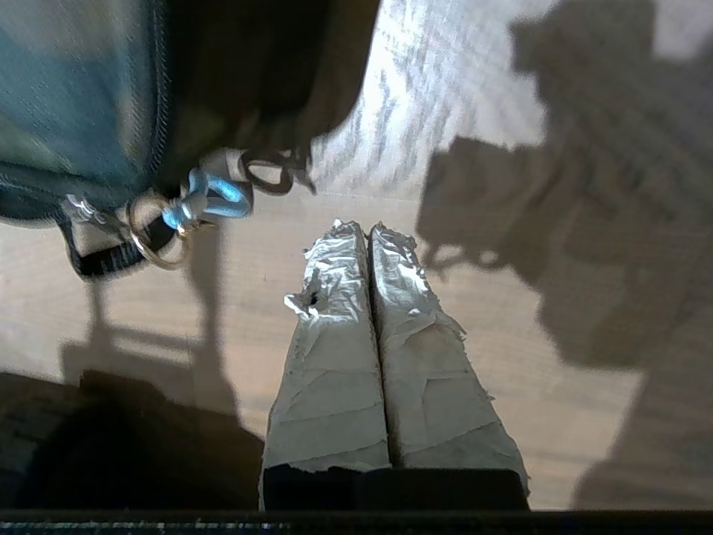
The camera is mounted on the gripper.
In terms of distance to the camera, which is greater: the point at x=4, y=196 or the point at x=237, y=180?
The point at x=237, y=180, I'd say.

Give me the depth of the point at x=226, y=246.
33.8cm or so.

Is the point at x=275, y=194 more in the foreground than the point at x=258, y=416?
Yes

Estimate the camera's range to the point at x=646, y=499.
35.9cm, roughly.

